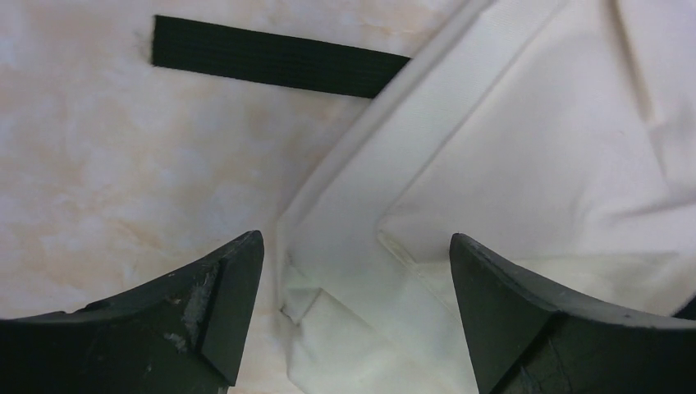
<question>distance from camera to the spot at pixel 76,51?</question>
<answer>Around 16.7 centimetres.</answer>
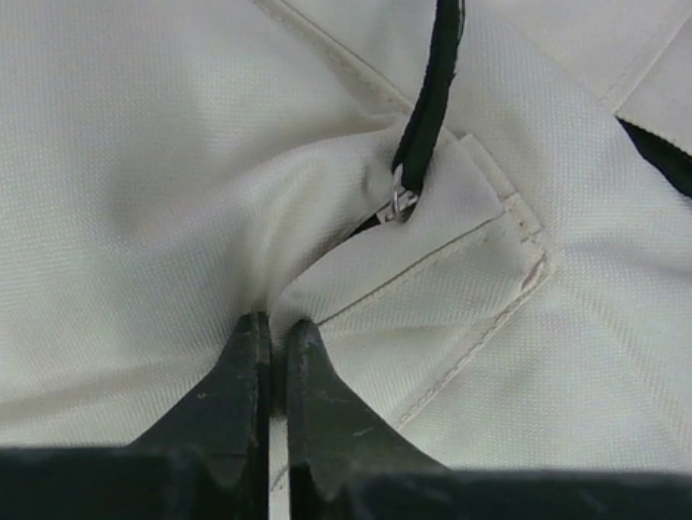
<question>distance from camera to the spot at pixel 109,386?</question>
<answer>Around 15.2 centimetres.</answer>
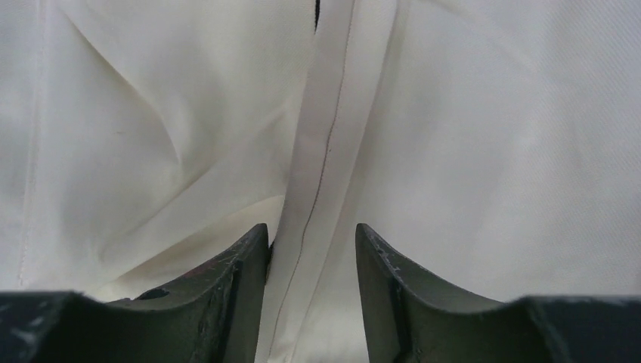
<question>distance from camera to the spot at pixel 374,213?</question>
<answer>Around 17.7 centimetres.</answer>
